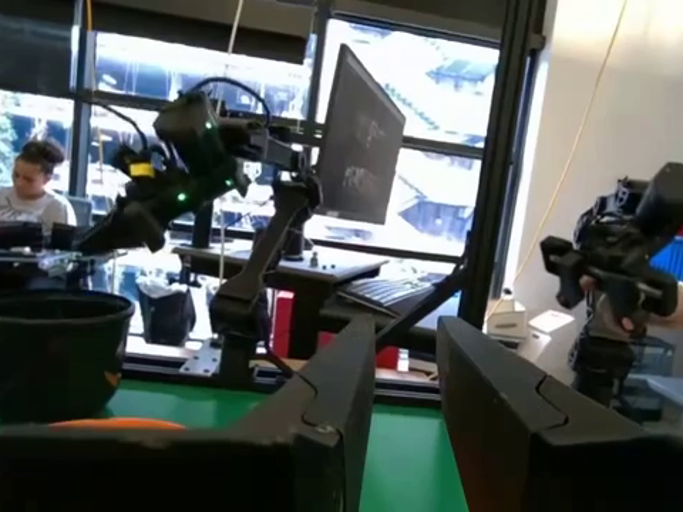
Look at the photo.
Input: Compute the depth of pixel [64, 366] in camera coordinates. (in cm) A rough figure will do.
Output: Maybe 52 cm.
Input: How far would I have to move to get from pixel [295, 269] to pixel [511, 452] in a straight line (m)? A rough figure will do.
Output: Somewhere around 1.03 m.
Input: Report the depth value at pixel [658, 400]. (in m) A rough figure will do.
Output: That's 2.87 m.
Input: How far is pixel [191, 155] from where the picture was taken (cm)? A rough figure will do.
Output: 54 cm or so.
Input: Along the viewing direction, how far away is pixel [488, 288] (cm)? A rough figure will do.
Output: Around 72 cm.
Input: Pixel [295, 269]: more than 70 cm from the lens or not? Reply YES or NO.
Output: YES
